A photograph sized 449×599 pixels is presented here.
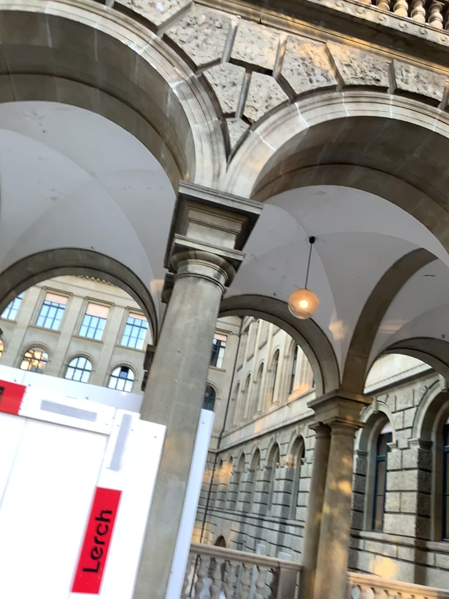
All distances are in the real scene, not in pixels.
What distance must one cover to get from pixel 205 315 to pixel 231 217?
2.51ft

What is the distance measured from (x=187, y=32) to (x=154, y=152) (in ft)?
3.64

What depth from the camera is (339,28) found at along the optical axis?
4.50 metres

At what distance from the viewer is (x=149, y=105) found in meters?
4.43

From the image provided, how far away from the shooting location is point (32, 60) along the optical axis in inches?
174

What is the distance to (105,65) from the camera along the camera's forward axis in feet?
14.2

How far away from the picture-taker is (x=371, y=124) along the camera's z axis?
14.3 feet

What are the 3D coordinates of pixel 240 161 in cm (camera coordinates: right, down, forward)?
(13, -101, 383)

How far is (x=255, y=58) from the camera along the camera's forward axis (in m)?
4.13

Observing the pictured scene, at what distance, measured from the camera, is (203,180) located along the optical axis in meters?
3.67

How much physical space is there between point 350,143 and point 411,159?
23.7 inches

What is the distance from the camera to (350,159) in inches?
190

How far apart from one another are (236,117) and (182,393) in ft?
7.23

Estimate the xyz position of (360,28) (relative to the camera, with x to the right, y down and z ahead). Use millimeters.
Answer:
(1241, -2410, 4531)

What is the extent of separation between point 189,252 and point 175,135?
1.52m

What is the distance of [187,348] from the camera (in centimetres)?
319

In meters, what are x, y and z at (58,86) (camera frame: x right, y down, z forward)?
(-1.57, -1.96, 4.73)
